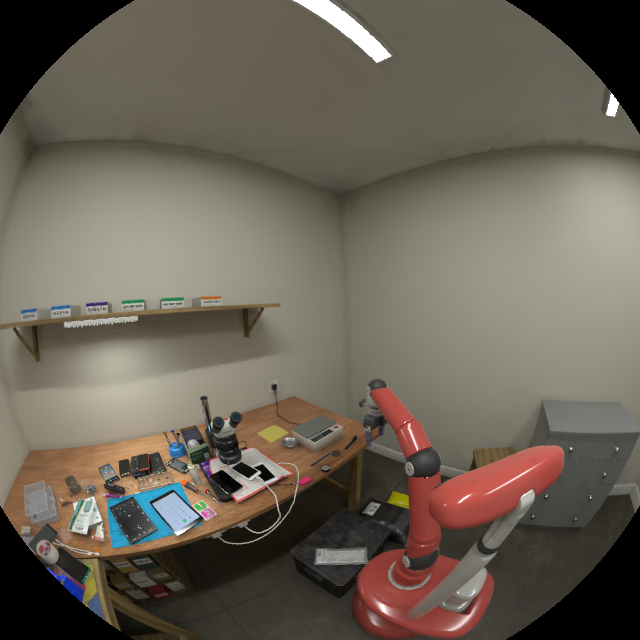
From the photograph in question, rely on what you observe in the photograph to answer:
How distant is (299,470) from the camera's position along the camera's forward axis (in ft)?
2.544

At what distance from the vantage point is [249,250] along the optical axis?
134.6cm

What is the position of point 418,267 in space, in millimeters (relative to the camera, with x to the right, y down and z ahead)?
(722, -385, 1494)

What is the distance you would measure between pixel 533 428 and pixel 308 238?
221.5 centimetres

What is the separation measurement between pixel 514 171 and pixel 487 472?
1.727 metres

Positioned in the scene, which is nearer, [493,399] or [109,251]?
[109,251]

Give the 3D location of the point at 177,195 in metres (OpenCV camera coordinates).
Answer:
(-0.832, -0.727, 0.973)

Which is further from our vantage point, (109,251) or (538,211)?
(538,211)

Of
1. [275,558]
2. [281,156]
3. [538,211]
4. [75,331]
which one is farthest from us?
[281,156]

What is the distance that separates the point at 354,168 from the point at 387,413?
1699 millimetres

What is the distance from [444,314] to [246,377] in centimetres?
140.0

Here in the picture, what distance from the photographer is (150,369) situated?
3.054 ft

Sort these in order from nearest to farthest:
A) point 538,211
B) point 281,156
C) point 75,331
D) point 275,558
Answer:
1. point 75,331
2. point 275,558
3. point 538,211
4. point 281,156

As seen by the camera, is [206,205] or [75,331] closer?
[75,331]

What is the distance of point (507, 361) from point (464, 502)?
4.513 ft

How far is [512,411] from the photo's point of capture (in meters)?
1.010

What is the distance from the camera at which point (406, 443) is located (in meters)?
0.517

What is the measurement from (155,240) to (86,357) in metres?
0.729

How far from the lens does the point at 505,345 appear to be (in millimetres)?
1073

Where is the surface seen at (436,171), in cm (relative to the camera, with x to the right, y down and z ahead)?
(87.6, -111.7, 125.6)

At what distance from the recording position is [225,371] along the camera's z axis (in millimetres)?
1251

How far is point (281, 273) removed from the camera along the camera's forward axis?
5.015ft

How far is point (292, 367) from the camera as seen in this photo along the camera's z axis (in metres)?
1.613
